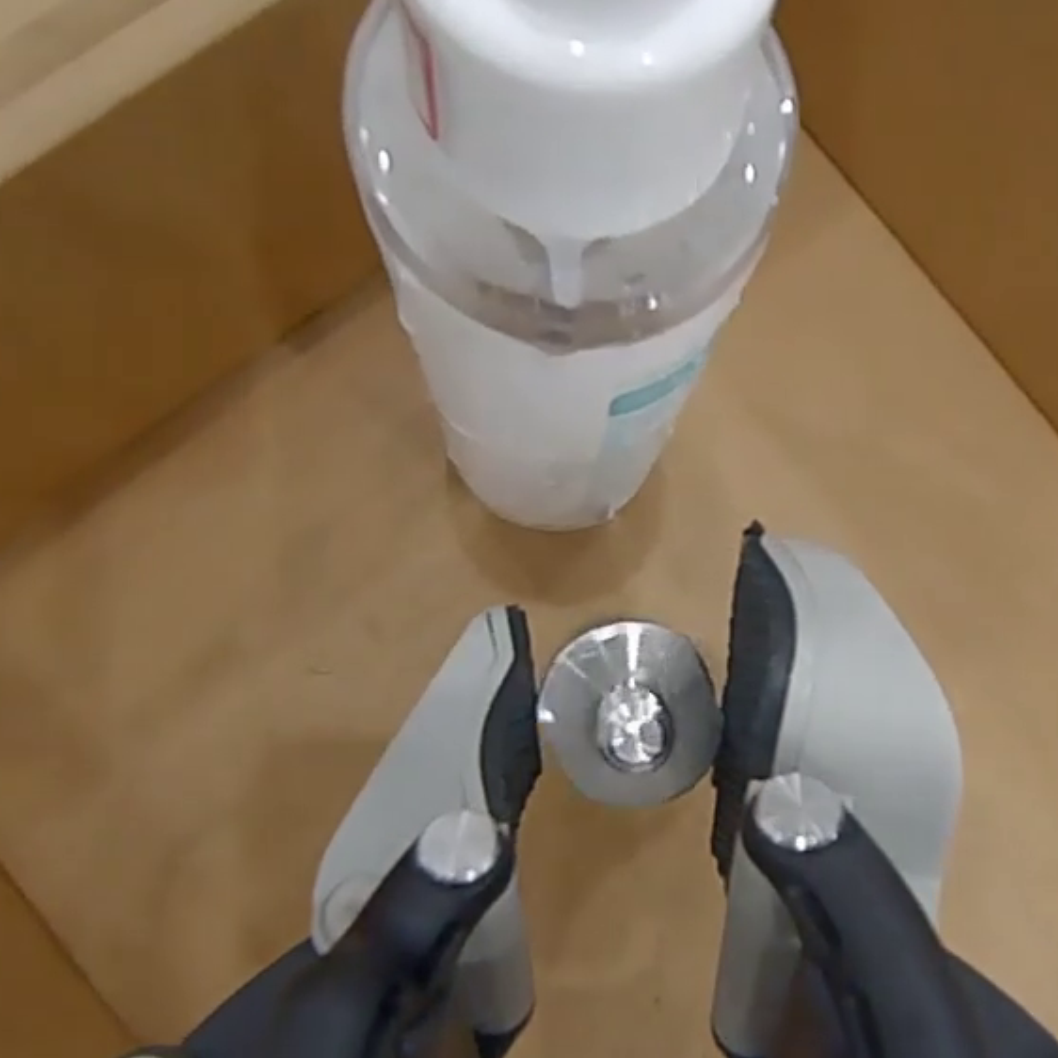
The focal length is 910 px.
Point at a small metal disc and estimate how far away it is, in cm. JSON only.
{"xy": [631, 706], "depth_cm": 12.1}
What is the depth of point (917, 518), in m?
0.178
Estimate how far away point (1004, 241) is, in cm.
16.3
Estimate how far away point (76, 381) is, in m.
0.140
